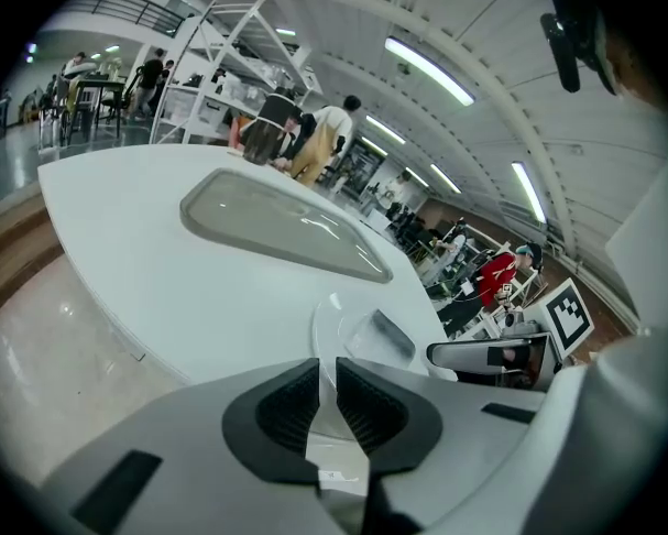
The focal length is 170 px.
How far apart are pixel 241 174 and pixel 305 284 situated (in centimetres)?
31.2

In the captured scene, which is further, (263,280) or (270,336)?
(263,280)

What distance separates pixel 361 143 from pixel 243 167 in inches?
217.91

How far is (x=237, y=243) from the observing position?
0.532 ft

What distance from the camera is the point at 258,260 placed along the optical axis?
0.168m

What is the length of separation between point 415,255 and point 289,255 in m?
4.189

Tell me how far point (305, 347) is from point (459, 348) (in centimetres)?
16.2

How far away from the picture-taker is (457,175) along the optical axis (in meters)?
3.668

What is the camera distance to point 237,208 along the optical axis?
21.4cm

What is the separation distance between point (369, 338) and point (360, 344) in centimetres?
1.2

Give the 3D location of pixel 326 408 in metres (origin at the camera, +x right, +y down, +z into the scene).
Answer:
(-0.005, 0.097, 0.093)

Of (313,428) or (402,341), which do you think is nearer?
(313,428)

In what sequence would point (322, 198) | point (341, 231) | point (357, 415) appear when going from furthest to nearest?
1. point (322, 198)
2. point (341, 231)
3. point (357, 415)

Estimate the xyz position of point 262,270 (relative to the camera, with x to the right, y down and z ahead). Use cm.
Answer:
(-7.3, 0.3, 16.1)

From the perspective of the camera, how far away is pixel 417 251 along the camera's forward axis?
147.10 inches

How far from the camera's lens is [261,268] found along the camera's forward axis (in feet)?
0.532

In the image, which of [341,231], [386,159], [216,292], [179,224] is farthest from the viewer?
[386,159]

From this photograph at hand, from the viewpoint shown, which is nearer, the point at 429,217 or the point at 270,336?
the point at 270,336

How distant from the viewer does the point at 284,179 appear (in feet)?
1.598

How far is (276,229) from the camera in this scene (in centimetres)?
23.1

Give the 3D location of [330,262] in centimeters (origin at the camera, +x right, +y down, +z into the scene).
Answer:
(-0.5, -0.7, 24.4)

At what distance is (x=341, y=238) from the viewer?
0.352 m

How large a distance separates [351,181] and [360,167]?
19.76 inches
